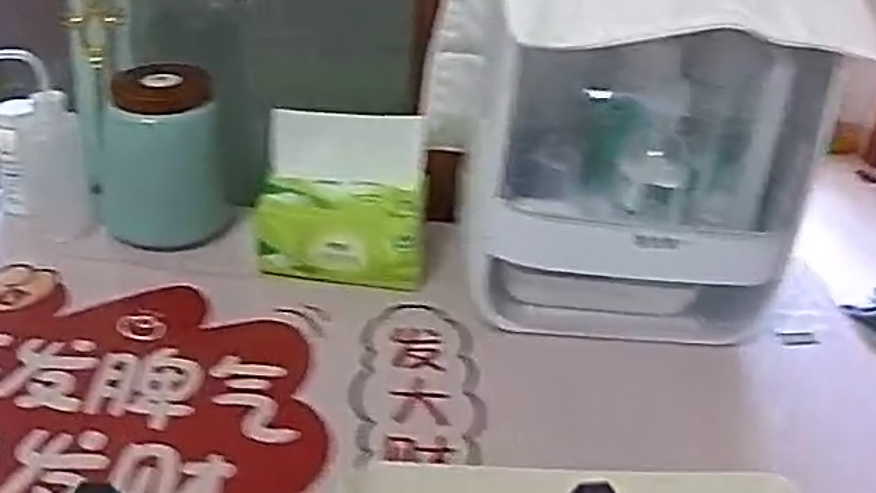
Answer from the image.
the green tissue box - width = 12.7 centimeters
the green tissue box z distance from camera = 67.1 centimeters
the teal canister grip opening = 9.8 centimeters
the teal canister depth = 66.5 centimeters
max dimension of the teal canister = 15.4 centimeters
